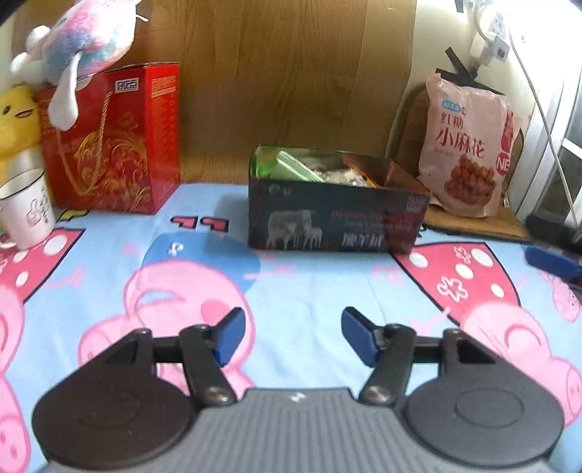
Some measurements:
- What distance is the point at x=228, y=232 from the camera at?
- 308 mm
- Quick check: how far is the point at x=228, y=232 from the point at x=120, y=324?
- 162 mm
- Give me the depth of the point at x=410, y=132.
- 420 mm
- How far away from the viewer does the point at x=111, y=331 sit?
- 181 mm
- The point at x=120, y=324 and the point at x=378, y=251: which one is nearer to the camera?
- the point at x=120, y=324
